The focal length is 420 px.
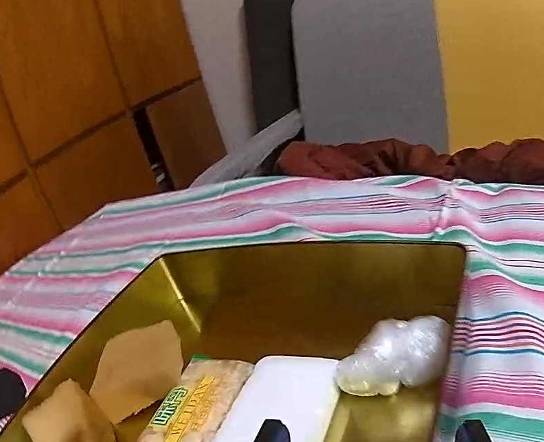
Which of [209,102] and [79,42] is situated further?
[209,102]

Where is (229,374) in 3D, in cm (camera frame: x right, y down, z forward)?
(-2.9, 9.4, 25.4)

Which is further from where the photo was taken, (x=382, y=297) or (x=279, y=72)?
(x=279, y=72)

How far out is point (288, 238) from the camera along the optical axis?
1.404 ft

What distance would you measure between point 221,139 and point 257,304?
1325 mm

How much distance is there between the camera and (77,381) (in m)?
0.296

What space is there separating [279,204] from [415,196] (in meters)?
0.164

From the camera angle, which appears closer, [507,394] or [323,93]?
[507,394]

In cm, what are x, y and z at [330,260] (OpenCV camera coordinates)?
(4.1, 2.8, 29.9)

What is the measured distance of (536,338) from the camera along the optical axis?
205 mm

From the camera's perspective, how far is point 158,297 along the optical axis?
0.375m

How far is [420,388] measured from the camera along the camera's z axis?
0.697ft

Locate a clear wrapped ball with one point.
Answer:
[398,356]

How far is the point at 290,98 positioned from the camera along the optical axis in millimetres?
1177

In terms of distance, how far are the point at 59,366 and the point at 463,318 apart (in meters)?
0.300

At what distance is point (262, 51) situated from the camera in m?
1.183

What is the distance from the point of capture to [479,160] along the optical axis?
445mm

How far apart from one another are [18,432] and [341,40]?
100.6 centimetres

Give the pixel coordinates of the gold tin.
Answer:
(443,318)
